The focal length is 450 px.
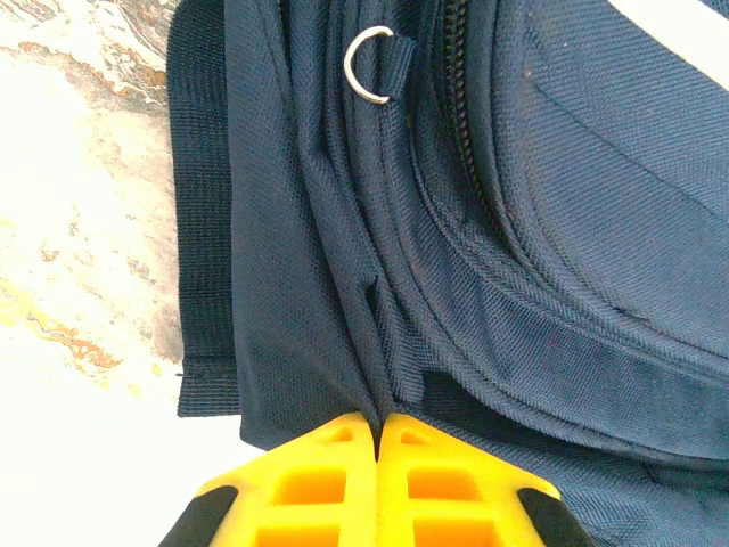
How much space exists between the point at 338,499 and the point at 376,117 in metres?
0.077

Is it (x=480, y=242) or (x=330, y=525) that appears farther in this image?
(x=480, y=242)

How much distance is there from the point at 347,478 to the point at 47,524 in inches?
4.56

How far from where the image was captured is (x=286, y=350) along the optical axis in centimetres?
10.6

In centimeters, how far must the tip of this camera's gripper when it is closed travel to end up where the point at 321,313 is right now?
2.8

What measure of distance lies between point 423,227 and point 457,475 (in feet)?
0.186

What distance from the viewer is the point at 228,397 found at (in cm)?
14.2

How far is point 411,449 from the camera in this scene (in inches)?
2.96

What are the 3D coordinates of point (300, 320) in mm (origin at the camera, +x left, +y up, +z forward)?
(14, -11, 102)

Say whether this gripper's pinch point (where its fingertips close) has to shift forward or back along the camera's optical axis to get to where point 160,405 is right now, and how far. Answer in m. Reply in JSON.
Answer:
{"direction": "forward", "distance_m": 0.049}

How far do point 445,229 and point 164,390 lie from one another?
103mm

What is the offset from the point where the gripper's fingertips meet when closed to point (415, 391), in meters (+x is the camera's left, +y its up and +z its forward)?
(-0.010, 0.007, 0.011)

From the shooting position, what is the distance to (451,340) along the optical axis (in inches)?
4.31

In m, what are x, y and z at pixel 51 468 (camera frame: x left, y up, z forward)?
(0.090, -0.057, 0.129)

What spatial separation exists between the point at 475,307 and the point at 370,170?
0.142 feet

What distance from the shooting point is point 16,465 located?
0.125 m

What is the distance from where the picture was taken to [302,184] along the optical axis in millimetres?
99

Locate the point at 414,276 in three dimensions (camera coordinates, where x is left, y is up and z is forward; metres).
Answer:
(-0.012, -0.001, 0.104)

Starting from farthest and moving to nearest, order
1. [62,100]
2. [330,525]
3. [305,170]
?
[62,100]
[305,170]
[330,525]

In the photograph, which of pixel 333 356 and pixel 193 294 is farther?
pixel 193 294

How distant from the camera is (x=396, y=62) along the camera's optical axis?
10.1cm

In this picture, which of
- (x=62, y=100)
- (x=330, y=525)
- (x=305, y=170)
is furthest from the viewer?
(x=62, y=100)

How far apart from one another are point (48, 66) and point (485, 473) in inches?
6.04

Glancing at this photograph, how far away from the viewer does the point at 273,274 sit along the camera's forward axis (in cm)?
10.3

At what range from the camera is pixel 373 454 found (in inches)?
2.90

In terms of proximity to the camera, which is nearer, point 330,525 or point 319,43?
point 330,525

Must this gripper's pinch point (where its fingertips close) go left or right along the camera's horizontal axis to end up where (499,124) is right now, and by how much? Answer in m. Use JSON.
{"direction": "right", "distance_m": 0.030}
